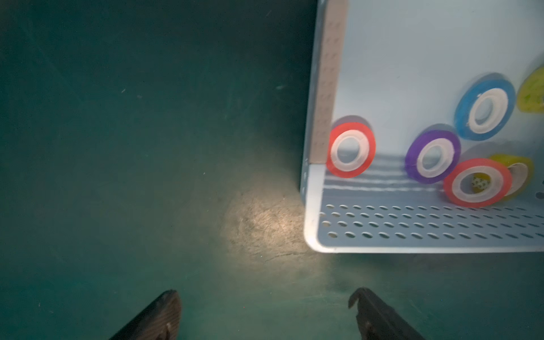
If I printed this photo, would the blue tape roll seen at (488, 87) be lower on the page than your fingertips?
No.
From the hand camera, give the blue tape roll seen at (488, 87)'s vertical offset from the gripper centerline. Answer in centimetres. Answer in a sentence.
To line the gripper up with the blue tape roll seen at (488, 87) in its own frame, it must move 7.9 cm up.
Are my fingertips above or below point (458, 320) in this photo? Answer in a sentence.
In the photo, the fingertips are above point (458, 320).
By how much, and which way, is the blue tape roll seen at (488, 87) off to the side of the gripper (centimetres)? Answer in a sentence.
Measured left/right from the fingertips, the blue tape roll seen at (488, 87) sits 22.2 cm to the right.
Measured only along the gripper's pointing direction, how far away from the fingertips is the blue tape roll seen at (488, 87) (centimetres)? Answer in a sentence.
The fingertips would draw even with the blue tape roll seen at (488, 87) after a forward move of 14.9 cm.
